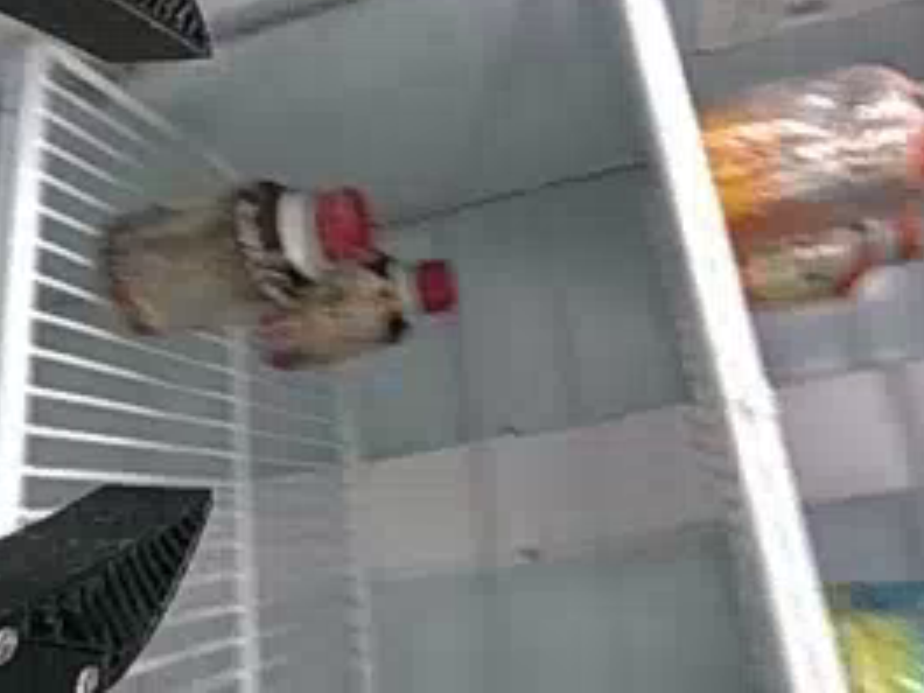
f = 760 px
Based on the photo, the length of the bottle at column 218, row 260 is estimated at 0.129 metres.
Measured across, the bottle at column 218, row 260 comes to 0.062 metres.
